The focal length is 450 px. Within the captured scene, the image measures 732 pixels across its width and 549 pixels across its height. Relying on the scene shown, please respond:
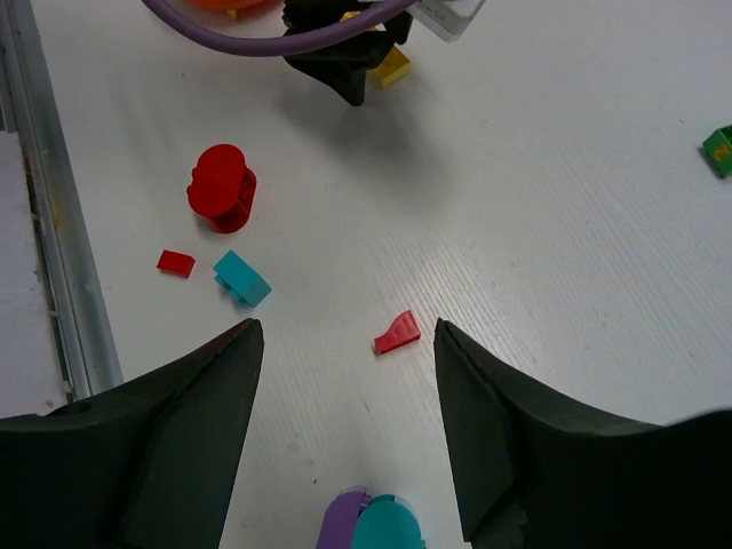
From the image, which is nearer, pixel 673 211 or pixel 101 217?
pixel 673 211

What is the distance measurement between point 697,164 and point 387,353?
0.288 m

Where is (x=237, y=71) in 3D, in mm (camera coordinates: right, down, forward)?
(-120, -196, 415)

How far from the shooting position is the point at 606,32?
1.309 ft

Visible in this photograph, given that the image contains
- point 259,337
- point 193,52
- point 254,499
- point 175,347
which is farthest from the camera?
point 193,52

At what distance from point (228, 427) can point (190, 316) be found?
9.64 inches

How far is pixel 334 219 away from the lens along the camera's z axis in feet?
1.173

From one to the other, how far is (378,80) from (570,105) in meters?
0.166

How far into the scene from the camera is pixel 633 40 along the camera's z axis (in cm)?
39.4

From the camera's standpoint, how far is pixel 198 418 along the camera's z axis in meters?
0.096

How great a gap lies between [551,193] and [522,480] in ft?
1.062

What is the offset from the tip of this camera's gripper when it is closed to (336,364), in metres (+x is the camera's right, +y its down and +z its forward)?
(-0.015, 0.043, 0.171)

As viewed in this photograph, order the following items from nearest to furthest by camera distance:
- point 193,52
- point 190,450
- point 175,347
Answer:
point 190,450 → point 175,347 → point 193,52

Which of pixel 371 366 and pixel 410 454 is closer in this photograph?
pixel 410 454

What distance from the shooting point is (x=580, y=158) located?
36.0cm

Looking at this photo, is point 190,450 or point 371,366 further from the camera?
point 371,366

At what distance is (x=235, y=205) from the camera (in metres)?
0.336

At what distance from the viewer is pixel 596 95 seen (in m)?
0.378

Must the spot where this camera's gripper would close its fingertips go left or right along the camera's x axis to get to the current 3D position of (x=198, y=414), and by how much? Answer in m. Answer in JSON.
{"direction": "left", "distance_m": 0.030}

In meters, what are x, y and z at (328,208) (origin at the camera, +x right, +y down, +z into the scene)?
(-0.030, -0.058, 0.361)

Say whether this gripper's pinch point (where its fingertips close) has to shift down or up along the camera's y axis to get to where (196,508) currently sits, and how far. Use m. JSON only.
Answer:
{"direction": "down", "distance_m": 0.032}

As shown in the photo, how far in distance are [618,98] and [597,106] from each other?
0.020m

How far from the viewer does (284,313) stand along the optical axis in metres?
0.335

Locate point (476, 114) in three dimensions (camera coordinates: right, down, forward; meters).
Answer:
(0.094, -0.142, 0.380)

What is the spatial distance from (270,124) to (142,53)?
0.534 ft

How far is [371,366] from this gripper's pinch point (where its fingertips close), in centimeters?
17.4

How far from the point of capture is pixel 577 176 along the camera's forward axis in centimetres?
35.5
